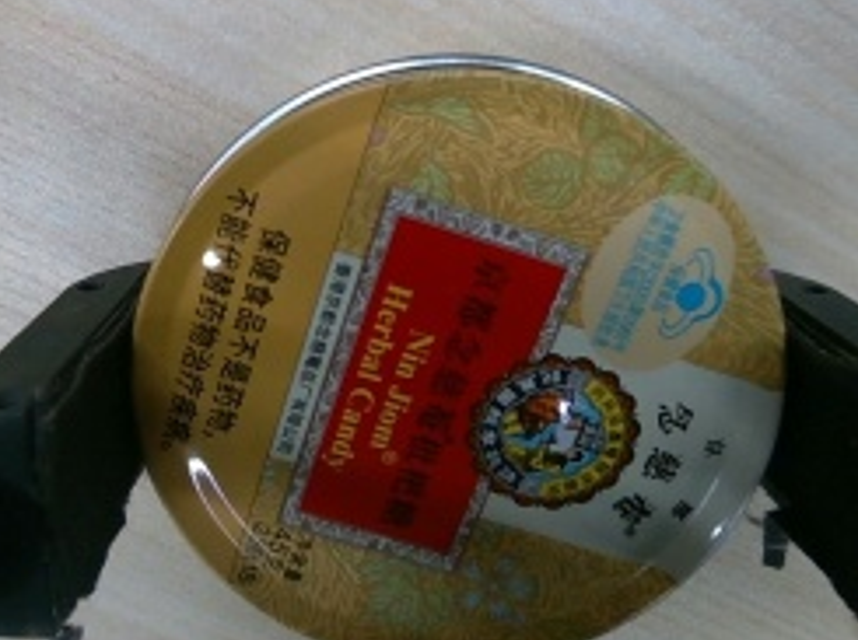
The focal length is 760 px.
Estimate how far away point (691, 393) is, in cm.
7.1
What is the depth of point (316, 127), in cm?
6.5
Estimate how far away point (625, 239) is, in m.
0.067
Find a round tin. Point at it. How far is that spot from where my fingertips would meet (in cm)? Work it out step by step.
Where the fingertips would meet: pixel (430, 302), depth: about 11.2 cm
Round tin: pixel (460, 320), depth: about 6.9 cm
Forward = object depth - fingertip depth = 6.9 - 11.2 = -4.3 cm
Right of the fingertips: about -0.1 cm
Down from the fingertips: about -0.1 cm
Total distance = sqrt(forward^2 + right^2 + down^2) = sqrt((-4.3)^2 + (-0.1)^2 + (-0.1)^2) = 4.3 cm
